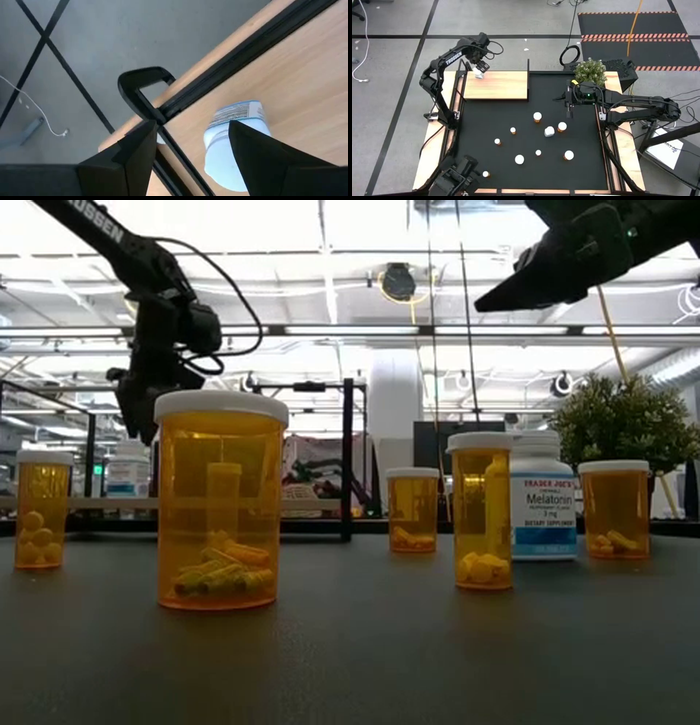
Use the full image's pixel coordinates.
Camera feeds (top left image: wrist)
| in-plane offset from the tool axis to the white labelled medicine bottle located at <222, 158> | right by 0.8 in; down by 0.7 in |
